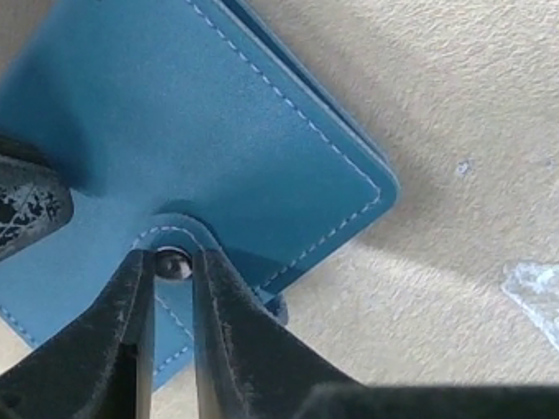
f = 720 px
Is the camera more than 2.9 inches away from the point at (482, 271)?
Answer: yes
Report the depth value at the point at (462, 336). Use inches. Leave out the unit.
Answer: 6.6
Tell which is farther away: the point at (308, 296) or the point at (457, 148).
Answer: point at (308, 296)
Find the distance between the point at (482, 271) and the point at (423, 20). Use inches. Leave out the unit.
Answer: 2.2
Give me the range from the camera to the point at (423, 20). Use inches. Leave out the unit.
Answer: 5.5
